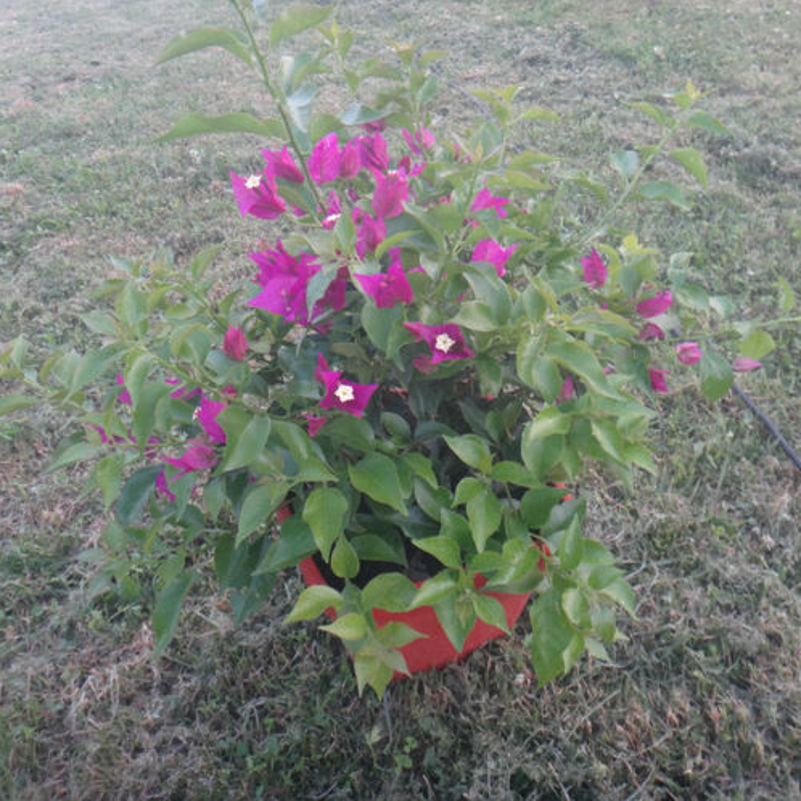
The overall length of the green leaf at (224, 126) works out to 4 inches.
Between the red flower pot and the plant stem at (269, 84), the one closer to the camera is the plant stem.
